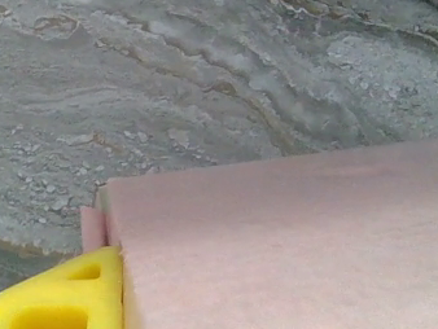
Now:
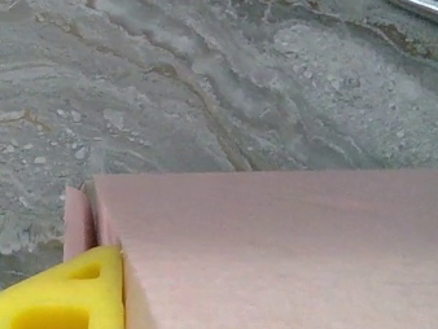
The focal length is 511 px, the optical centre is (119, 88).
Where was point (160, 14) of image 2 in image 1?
[213, 34]
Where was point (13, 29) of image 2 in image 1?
[75, 55]
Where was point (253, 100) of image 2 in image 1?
[312, 113]
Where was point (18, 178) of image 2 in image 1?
[93, 198]
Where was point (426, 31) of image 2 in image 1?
out of view
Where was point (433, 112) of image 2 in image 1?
out of view
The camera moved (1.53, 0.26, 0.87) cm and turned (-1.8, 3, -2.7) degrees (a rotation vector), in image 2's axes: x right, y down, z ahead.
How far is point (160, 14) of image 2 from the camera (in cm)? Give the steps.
In image 1: (213, 34)
Lens distortion: small
With the camera's turn undone = (213, 34) rotated by (1.8, -3, 2.7) degrees = (189, 22)
Parallax in x = 189 - 160 = 29 px
Pixels from centre = 189 - 119 = 70 px
Depth = (focal length * move right - pixels from centre * move ahead) / parallax = (511 * 1.53 - 70 * 0.87) / 29 = (781.83 - 60.9) / 29 = 720.93 / 29 = 24.9 cm
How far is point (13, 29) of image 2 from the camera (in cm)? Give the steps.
In image 1: (75, 55)
Lens distortion: small
With the camera's turn undone = (75, 55) rotated by (1.8, -3, 2.7) degrees = (50, 36)
Parallax in x = 50 - 13 = 37 px
Pixels from centre = 50 - 119 = -69 px
Depth = (focal length * move right - pixels from centre * move ahead) / parallax = (511 * 1.53 - (-69) * 0.87) / 37 = (781.83 - (-60.03)) / 37 = 841.86 / 37 = 22.8 cm
